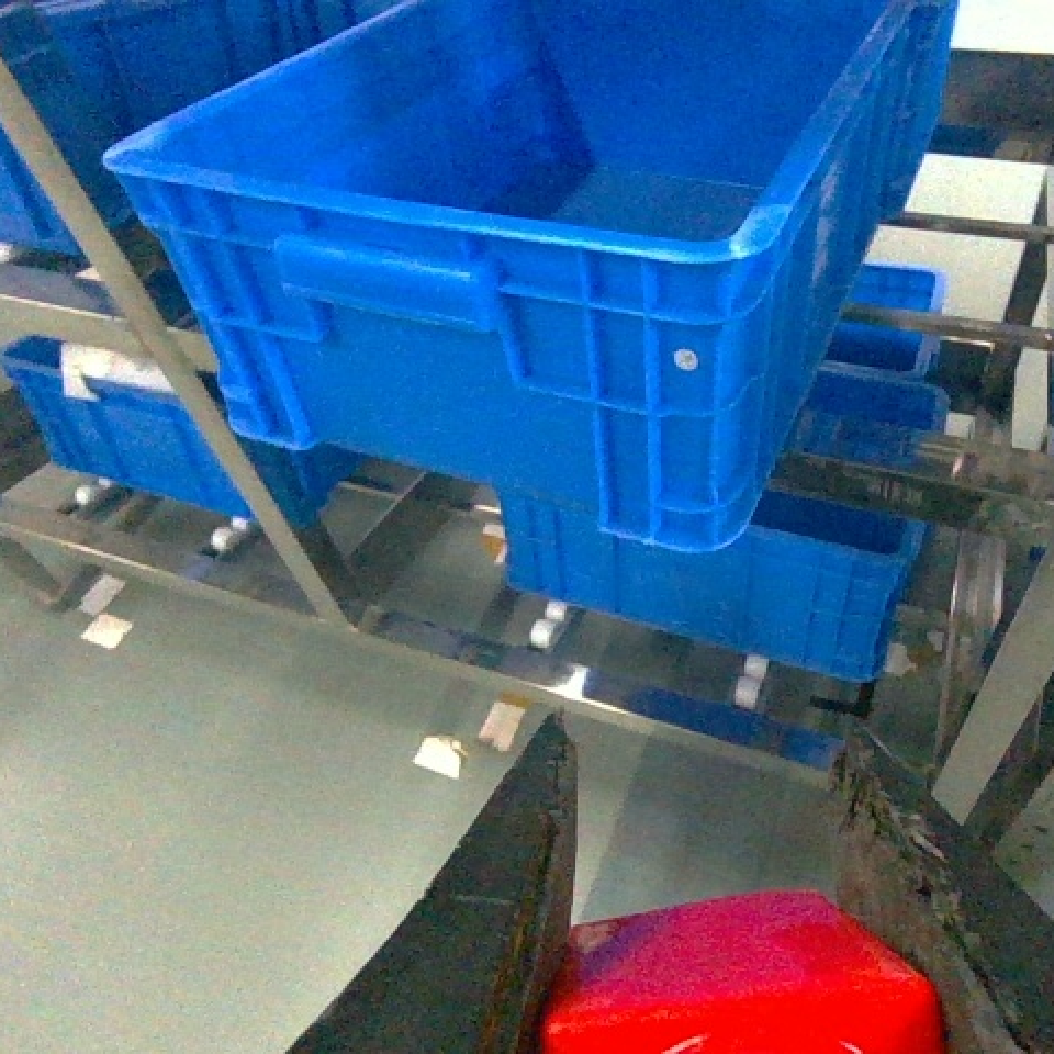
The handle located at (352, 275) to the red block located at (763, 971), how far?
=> 14.4 inches
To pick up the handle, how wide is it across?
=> 1.1 inches
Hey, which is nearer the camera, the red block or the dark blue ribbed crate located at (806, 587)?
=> The red block
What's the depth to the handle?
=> 14.9 inches
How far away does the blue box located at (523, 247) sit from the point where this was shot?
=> 13.8 inches
